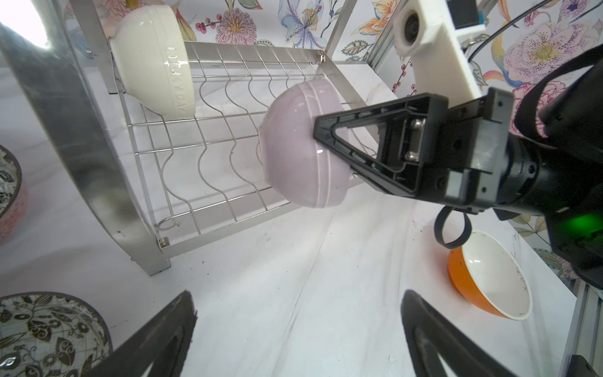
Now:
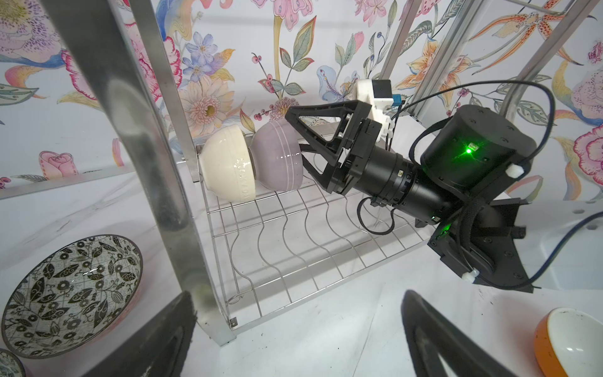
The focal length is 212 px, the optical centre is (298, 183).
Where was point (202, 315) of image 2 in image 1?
[109, 216]
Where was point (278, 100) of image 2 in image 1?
[228, 10]
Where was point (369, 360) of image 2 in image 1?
[316, 280]
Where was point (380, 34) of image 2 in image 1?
out of view
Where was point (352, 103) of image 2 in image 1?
moved
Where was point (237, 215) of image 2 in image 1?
[173, 138]
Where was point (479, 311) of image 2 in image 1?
[411, 237]
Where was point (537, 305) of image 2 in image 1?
[453, 232]
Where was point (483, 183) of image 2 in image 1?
moved
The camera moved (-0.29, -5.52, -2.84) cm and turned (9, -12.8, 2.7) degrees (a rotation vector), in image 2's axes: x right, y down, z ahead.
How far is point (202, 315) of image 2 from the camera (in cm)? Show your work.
Match in image 1: (109, 216)
Lens distortion: small, but non-square pixels can throw off triangulation
Estimated depth ≈ 17.0 cm
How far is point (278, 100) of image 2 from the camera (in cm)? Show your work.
Match in image 1: (228, 10)
Lens distortion: small, but non-square pixels can throw off triangulation
Estimated depth ≈ 50.5 cm
